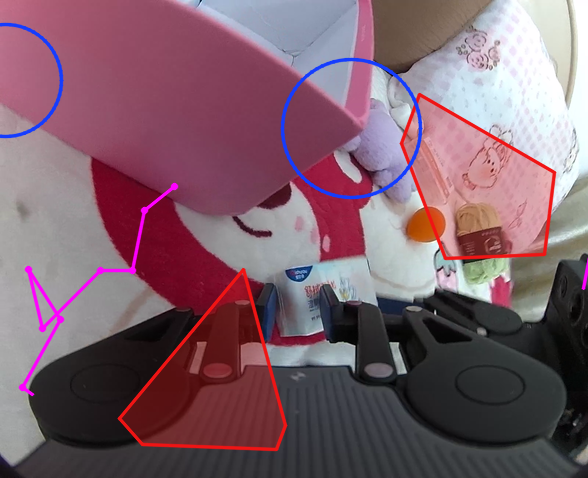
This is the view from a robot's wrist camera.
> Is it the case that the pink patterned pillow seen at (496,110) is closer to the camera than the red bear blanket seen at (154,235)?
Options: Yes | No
No
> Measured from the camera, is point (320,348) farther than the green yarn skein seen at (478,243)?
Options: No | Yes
No
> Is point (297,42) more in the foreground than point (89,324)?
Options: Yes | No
No
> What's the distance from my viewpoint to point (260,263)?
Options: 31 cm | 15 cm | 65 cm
15 cm
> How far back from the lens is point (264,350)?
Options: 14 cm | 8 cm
14 cm
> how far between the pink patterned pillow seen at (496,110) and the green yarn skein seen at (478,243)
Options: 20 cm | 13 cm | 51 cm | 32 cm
20 cm
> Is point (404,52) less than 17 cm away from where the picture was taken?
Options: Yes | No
No
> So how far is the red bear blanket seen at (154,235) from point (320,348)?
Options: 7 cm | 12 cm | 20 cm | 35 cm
12 cm
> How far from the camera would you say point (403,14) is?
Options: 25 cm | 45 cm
25 cm
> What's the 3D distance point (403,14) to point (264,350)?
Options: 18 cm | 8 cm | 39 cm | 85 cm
39 cm
